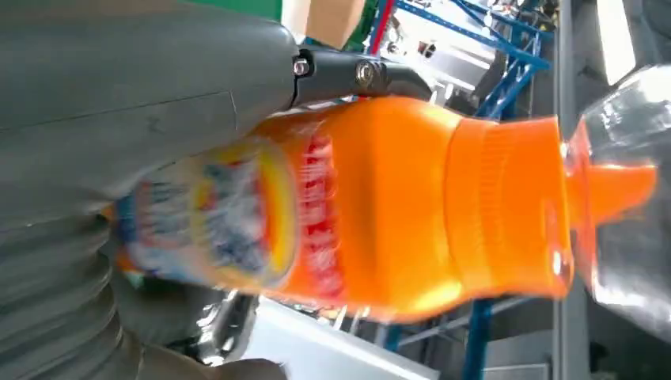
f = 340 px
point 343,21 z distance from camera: 917 mm.
